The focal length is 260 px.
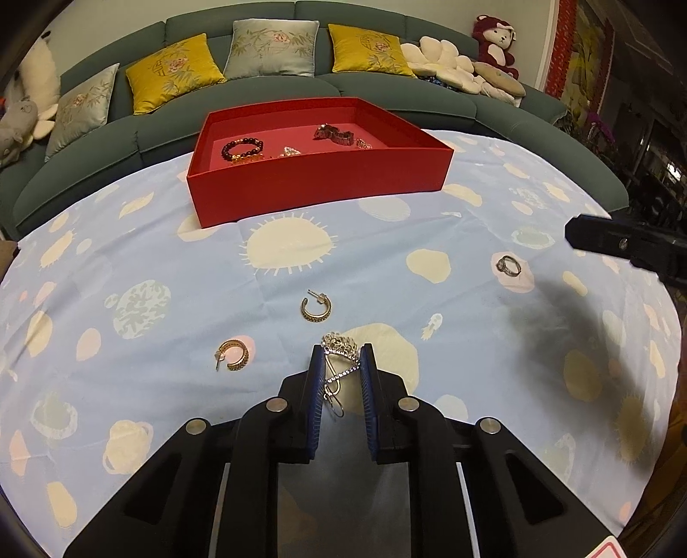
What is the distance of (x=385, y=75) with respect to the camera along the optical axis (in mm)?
902

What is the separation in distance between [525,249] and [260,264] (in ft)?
0.767

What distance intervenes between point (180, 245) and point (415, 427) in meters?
0.203

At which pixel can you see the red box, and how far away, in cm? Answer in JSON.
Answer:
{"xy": [318, 189], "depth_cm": 20.9}

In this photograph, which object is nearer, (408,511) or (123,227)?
(408,511)

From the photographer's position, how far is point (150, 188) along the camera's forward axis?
0.239m

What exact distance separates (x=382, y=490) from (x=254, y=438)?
73mm

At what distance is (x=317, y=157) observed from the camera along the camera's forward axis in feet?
0.608

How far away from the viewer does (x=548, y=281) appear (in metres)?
0.187

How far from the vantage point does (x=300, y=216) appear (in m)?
0.208

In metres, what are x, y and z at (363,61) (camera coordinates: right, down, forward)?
(0.086, -1.076, 0.915)

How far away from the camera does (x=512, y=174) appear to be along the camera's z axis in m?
0.335

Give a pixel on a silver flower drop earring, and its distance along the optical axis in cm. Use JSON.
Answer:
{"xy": [339, 346], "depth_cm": 14.0}

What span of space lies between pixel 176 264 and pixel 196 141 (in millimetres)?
726

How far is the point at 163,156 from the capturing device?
24.45 inches

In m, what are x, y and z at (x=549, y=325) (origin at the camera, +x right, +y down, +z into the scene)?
(0.155, 0.028, 0.157)

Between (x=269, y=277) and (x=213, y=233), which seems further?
(x=213, y=233)

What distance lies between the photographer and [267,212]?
0.208m

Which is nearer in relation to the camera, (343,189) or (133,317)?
(133,317)
